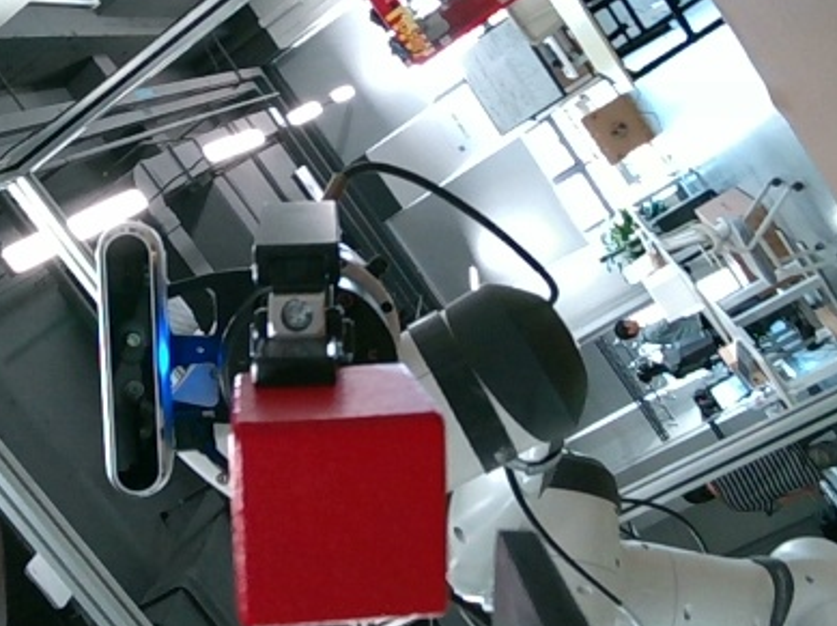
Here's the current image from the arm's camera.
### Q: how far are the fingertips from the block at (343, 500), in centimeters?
2.1 cm

